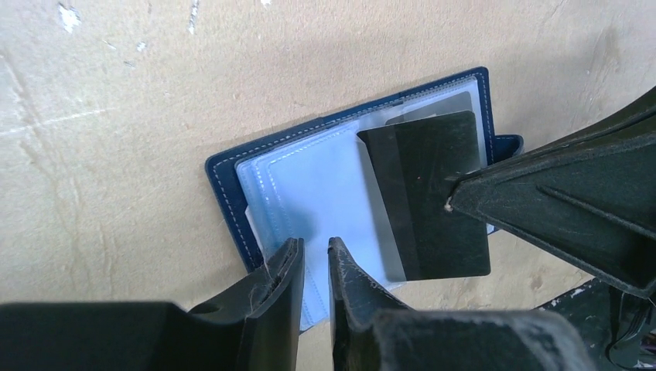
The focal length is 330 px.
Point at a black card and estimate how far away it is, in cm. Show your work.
Location: (422, 151)
Edges: (415, 121), (444, 277)
Size in the image = sqrt((444 - 415)^2 + (277 - 121)^2) = 159 px
True size: about 8.2 cm
Depth = focal length * true size / size in the image = 330 * 8.2 / 159 = 17.0 cm
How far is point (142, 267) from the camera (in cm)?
14.3
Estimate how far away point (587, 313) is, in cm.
29.0
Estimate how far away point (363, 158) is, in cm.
16.5
